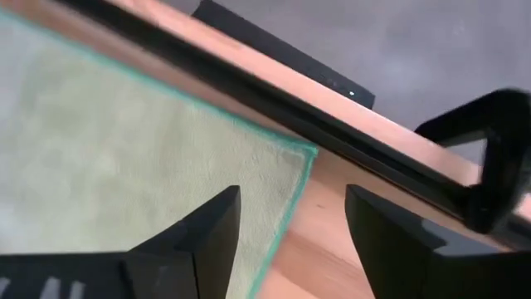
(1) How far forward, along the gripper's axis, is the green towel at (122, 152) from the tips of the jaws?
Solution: About 10.8 centimetres, forward only.
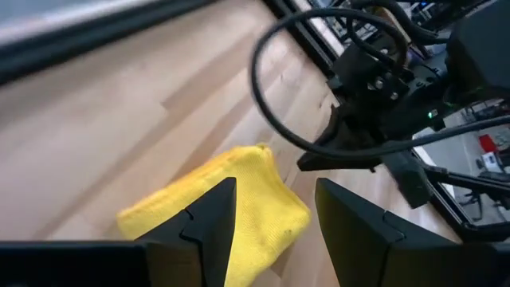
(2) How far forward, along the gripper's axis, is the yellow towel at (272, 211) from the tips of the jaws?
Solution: About 11.1 centimetres, forward only.
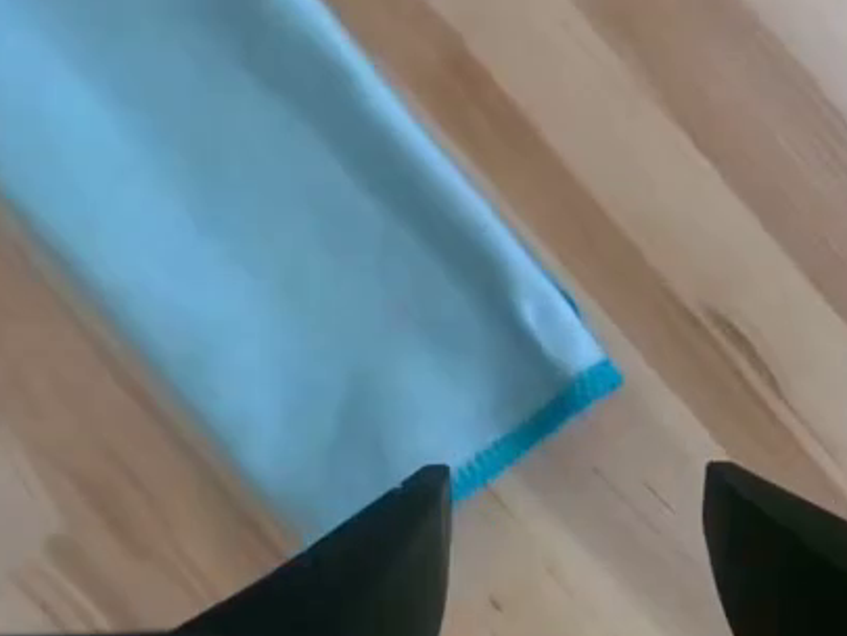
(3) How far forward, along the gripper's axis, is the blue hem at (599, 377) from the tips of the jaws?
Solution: About 6.8 centimetres, forward only.
